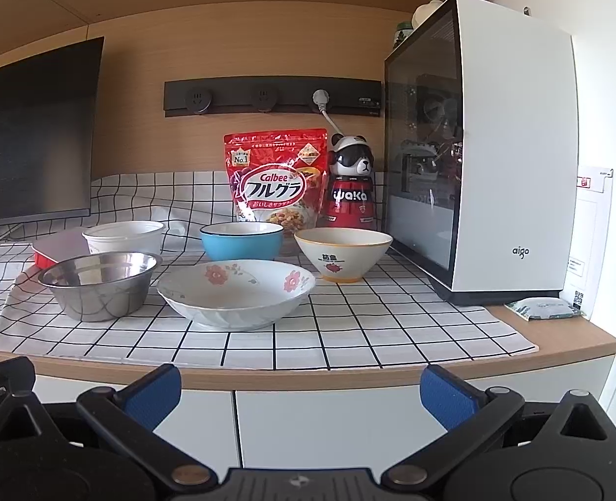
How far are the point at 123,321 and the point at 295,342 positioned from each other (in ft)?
0.693

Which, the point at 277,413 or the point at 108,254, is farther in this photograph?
the point at 108,254

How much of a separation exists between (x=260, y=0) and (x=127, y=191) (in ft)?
1.873

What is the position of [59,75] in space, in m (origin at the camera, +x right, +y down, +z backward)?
(-0.588, -0.441, -0.680)

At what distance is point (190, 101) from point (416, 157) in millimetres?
523

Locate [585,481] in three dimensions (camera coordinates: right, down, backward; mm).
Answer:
(50, 39, -42)

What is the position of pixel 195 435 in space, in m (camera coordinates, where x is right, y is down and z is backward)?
(-0.107, 0.173, -0.311)

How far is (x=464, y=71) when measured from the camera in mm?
409

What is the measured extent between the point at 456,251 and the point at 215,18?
76.9cm

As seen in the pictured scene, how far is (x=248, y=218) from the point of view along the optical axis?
29.55 inches

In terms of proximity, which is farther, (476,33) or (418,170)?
(418,170)

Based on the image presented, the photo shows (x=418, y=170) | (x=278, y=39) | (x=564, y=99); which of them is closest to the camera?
(x=564, y=99)

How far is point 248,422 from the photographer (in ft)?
1.025

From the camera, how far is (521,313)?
0.444 meters

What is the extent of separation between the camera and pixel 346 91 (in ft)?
2.622

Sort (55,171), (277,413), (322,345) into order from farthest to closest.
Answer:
(55,171) → (322,345) → (277,413)

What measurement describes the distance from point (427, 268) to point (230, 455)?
0.395m

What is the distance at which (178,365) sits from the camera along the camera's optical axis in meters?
0.319

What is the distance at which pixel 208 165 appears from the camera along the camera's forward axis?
0.834 metres

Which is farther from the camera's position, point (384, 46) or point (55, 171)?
point (384, 46)

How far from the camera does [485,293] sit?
1.551 ft

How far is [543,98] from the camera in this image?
16.42 inches

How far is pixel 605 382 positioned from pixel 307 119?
30.07 inches
